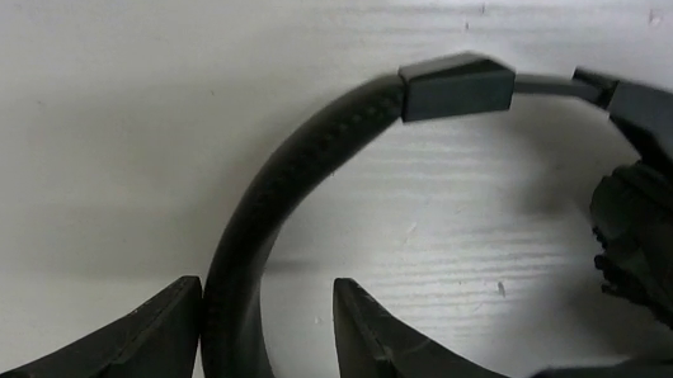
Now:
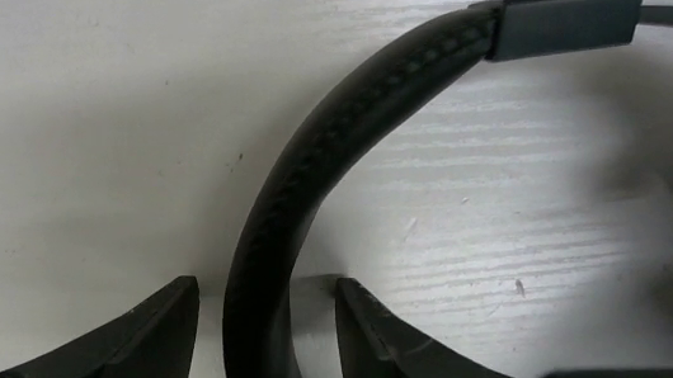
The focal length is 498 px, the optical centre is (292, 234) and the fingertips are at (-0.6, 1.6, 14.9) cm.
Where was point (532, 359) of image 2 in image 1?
[506, 352]
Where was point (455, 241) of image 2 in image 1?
[448, 245]
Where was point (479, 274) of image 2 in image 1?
[467, 275]
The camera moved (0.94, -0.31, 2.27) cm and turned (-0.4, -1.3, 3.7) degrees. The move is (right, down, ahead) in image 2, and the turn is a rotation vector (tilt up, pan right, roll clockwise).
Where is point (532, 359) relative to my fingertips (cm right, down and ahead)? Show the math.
Same point in image 1: (506, 352)
Lens distortion: small
With the camera's turn undone = (506, 352) rotated by (0.4, 1.3, -3.7) degrees = (526, 335)
Shift in y = 335 − 359 = -24 px
Pixels from centre = 335 − 234 = 101 px
Depth = (focal length × move down − pixels from centre × move ahead) ÷ shift = (498 × (-0.31) − 101 × 2.27) ÷ (-24) = (-154.38 − 229.27) ÷ (-24) = -383.65 ÷ (-24) = 16.0 cm
Right of the camera = (x − centre x) × depth ÷ focal length = (532 − 292) × 16.0 ÷ 498 = 7.7 cm
Down from the camera = (y − centre y) × depth ÷ focal length = (359 − 234) × 16.0 ÷ 498 = 4.0 cm
Offset = (right, down, depth) − fingertips = (7.7, 4.0, 16.0) − (-0.6, 1.6, 14.9) = (8.3, 2.4, 1.1) cm
Is that point where the fingertips would close? no
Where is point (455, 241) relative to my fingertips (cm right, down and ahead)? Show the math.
Same point in image 1: (448, 245)
Lens distortion: small
With the camera's turn undone = (448, 245) rotated by (0.4, 1.3, -3.7) degrees = (461, 231)
Shift in y = 231 − 241 = -10 px
Pixels from centre = 231 − 234 = -3 px
Depth = (focal length × move down − pixels from centre × move ahead) ÷ shift = (498 × (-0.31) − (-3) × 2.27) ÷ (-10) = (-154.38 − (-6.81)) ÷ (-10) = -147.57 ÷ (-10) = 14.8 cm
Right of the camera = (x − centre x) × depth ÷ focal length = (455 − 292) × 14.8 ÷ 498 = 4.8 cm
Down from the camera = (y − centre y) × depth ÷ focal length = (241 − 234) × 14.8 ÷ 498 = 0.2 cm
Offset = (right, down, depth) − fingertips = (4.8, 0.2, 14.8) − (-0.6, 1.6, 14.9) = (5.4, -1.4, -0.1) cm
Is that point where the fingertips would close? no
